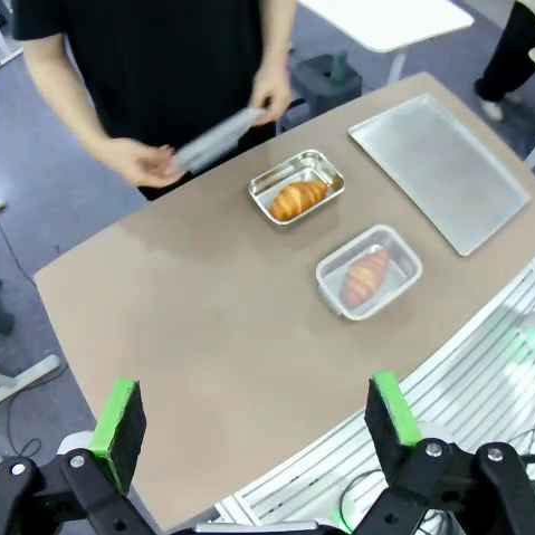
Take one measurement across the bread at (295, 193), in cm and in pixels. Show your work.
True size ≈ 6.3 cm
Endpoints: (290, 184), (305, 211)
Size in the image = √((305 - 290)² + (211 - 184)²) = 31 px
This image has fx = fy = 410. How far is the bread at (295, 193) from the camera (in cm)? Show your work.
Depth = focal length · true size / size in the image = 410 · 6.3 / 31 = 83.3 cm
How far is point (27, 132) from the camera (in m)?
2.122
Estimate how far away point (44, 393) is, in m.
1.538
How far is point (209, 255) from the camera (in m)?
0.815
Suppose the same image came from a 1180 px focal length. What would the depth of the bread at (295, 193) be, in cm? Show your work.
Depth = focal length · true size / size in the image = 1180 · 6.3 / 31 = 239.8 cm
